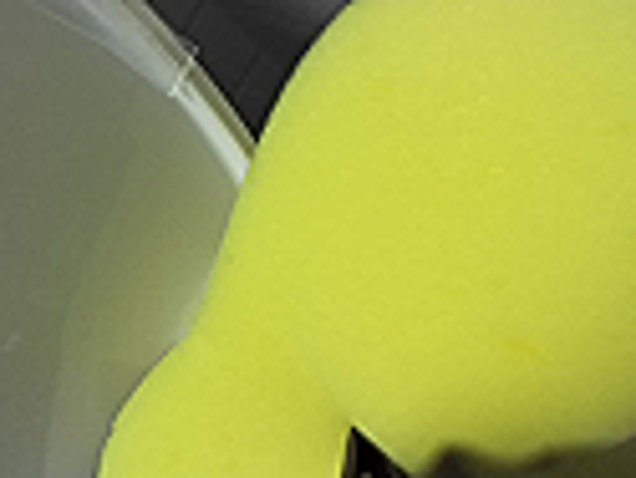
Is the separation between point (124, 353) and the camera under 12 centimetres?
no
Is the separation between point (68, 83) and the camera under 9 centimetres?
no
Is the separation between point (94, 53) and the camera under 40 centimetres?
yes
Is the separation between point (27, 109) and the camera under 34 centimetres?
yes
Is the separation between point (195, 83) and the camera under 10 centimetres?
no
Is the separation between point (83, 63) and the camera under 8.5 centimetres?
no
